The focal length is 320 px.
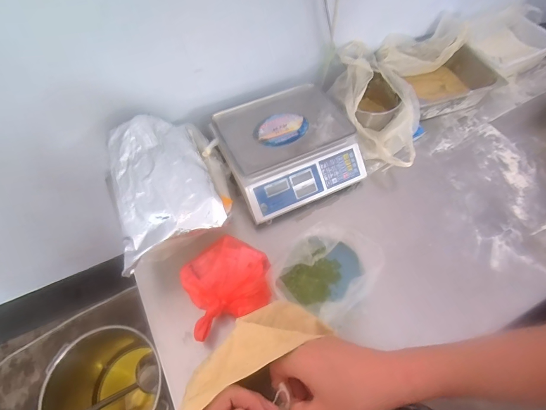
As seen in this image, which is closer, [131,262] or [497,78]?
[131,262]

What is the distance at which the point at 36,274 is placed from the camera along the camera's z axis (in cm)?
138.4

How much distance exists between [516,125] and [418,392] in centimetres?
103.9

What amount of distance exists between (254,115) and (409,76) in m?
0.615

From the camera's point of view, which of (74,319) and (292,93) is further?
(74,319)

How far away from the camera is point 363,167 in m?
0.869

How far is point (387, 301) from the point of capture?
2.223 feet

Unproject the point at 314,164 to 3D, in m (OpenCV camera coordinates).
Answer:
(0.105, -0.103, 0.819)

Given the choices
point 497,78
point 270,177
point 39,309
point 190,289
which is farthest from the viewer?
point 39,309

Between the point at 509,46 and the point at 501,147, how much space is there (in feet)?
1.693

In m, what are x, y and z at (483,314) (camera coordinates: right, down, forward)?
(0.473, 0.245, 0.716)

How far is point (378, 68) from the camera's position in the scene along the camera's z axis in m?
0.958

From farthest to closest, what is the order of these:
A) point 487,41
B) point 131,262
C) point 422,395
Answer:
point 487,41
point 131,262
point 422,395

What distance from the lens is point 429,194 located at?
2.845ft

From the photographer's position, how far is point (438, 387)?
0.294m

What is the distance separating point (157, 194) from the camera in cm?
64.8

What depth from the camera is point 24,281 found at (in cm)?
136.5

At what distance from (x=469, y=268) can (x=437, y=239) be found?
92mm

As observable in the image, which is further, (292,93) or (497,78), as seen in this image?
(497,78)

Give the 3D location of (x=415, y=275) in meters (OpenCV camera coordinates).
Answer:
(0.332, 0.163, 0.742)

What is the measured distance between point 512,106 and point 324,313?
0.973m

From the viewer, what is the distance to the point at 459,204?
84.9cm

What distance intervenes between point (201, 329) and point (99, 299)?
3.527ft
